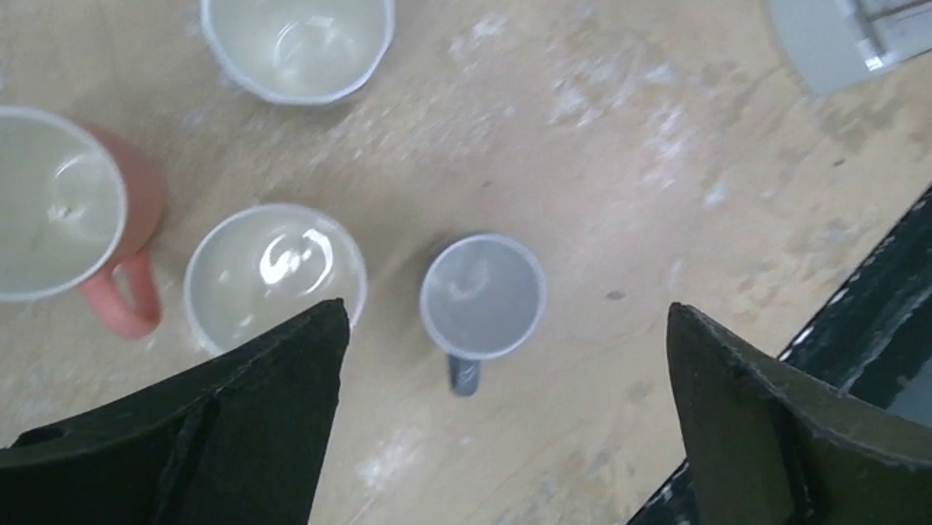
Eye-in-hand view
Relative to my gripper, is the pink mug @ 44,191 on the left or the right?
left
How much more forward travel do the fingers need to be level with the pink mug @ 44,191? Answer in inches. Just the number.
6.2
